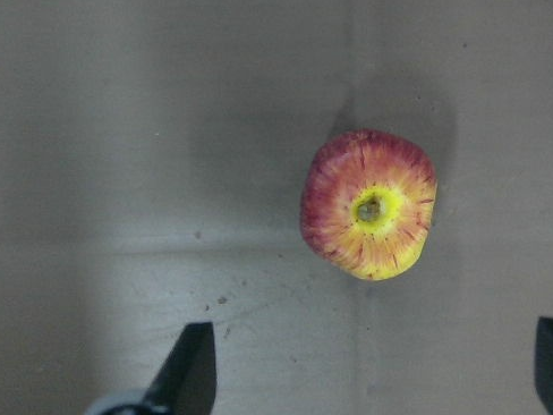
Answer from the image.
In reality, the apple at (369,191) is 0.059 m wide.
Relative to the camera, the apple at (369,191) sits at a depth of 0.236 m.
